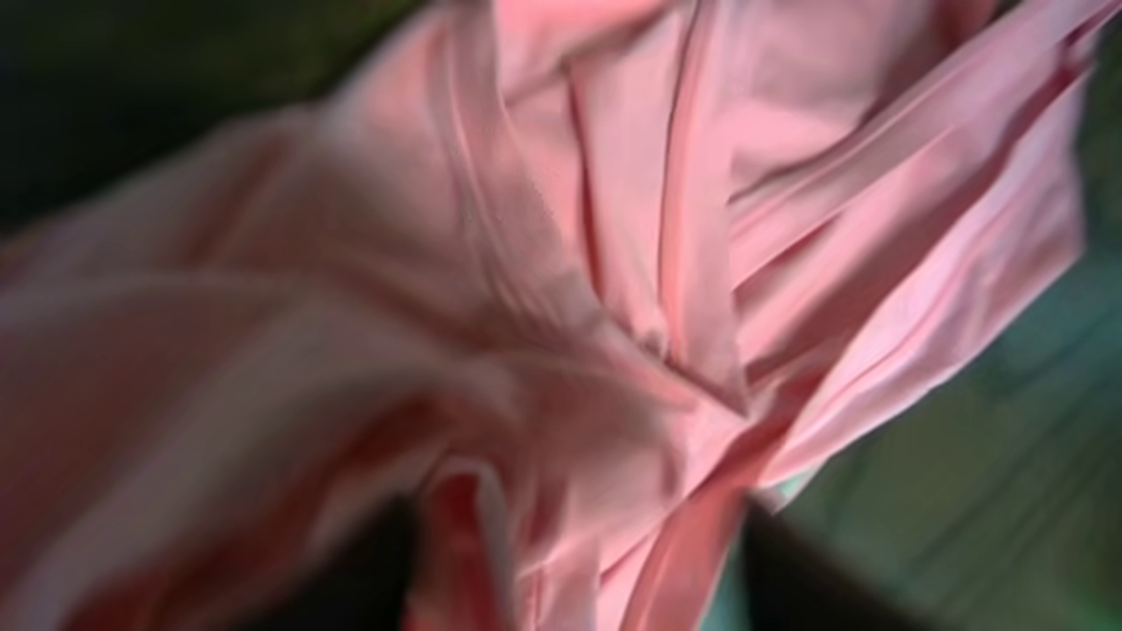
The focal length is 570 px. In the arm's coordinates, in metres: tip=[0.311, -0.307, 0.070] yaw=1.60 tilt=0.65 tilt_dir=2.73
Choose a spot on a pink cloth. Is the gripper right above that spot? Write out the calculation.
Pink cloth: at (539, 288)
Where the gripper would land: (508, 480)
Error right in the picture: about 0.010 m
Error up in the picture: about 0.049 m
Picture right, in the arm's axes = (cos(yaw), sin(yaw)) = (cos(1.60), sin(1.60)) = (-0.029, 1.000)
Picture up, in the arm's axes = (-sin(yaw), cos(yaw)) = (-1.000, -0.029)
Move = error right * picture right + error up * picture up = 0.010 * (-0.029, 1.000) + 0.049 * (-1.000, -0.029) = (-0.049, 0.009) m
Target = tip + move = (0.311, -0.307) + (-0.049, 0.009) = (0.262, -0.298) m
Distance to move = sqrt((-0.049)^2 + 0.009^2) = 0.050 m
Lined up (within 0.02 m)? 0.050 >= 0.02, so no
